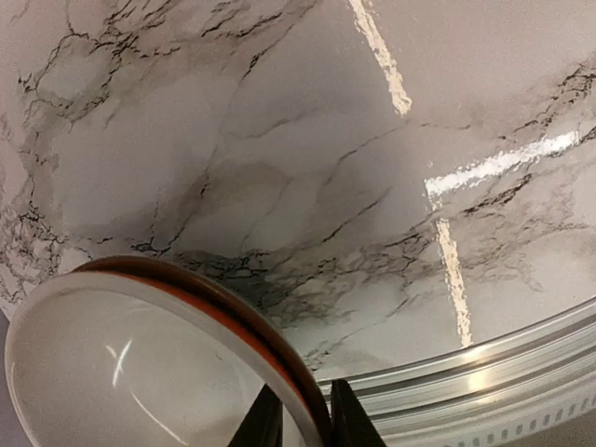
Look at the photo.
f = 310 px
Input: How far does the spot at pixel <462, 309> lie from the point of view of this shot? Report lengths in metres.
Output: 0.124 m.
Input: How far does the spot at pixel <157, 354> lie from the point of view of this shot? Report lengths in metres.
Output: 0.127 m.
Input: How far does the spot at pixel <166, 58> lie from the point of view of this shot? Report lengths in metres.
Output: 0.099 m.
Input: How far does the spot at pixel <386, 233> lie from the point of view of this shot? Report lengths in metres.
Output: 0.115 m.
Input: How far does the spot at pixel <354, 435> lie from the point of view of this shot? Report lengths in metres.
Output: 0.061 m.
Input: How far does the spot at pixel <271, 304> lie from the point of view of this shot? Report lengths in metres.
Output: 0.139 m.
